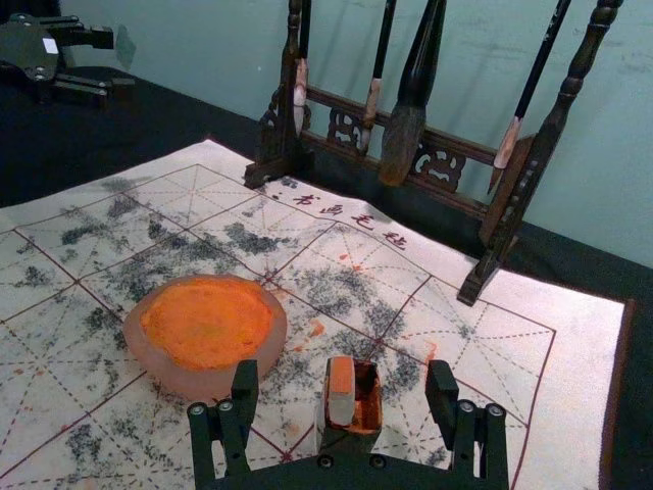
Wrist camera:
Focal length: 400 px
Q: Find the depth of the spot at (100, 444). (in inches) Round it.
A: 8
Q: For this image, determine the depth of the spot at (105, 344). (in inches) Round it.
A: 10
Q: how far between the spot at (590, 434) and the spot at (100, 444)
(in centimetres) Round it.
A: 27
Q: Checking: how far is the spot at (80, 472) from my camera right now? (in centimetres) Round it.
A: 19
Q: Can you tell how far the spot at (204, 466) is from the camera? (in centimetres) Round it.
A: 12
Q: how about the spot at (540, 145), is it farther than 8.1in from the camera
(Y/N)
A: Y
